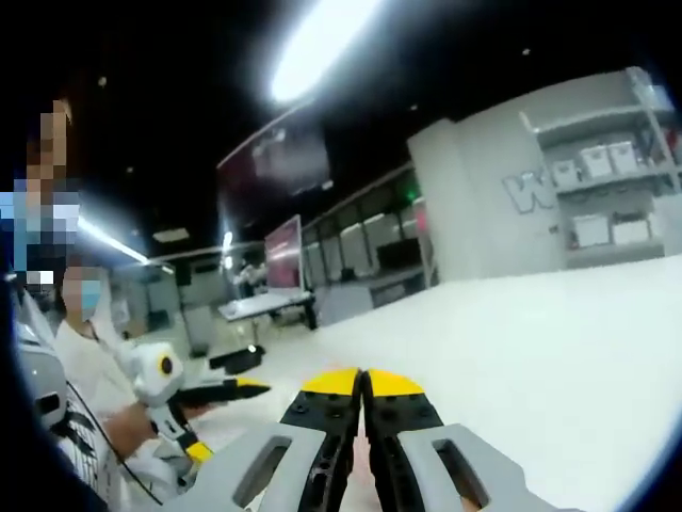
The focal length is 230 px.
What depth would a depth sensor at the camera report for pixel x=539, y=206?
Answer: 6.2 ft
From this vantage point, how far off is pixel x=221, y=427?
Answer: 0.7 ft
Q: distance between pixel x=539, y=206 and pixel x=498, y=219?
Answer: 1.9 ft
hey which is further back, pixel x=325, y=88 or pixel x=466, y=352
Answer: Pixel x=325, y=88
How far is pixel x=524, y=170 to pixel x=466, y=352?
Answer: 8.8 ft
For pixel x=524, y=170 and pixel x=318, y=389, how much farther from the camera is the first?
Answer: 6.0 ft
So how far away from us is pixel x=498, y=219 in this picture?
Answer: 7.6 ft
